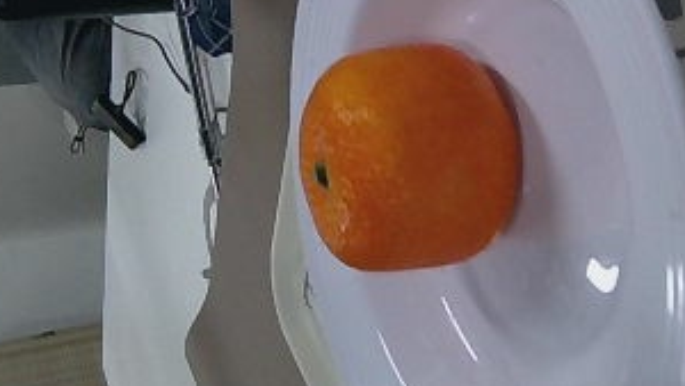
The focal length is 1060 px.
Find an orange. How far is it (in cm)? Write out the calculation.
Location: (407, 135)
Endpoints: (299, 167), (520, 145)
Apparent size = sqrt((520 - 299)^2 + (167 - 145)^2) = 222 px
True size: about 6.7 cm
Distance = focal length * true size / apparent size = 1060 * 6.7 / 222 = 32.0 cm
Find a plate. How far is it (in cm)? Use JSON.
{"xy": [524, 378], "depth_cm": 33.6}
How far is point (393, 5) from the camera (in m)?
0.350
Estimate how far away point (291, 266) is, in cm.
50.5
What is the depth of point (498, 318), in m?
0.349
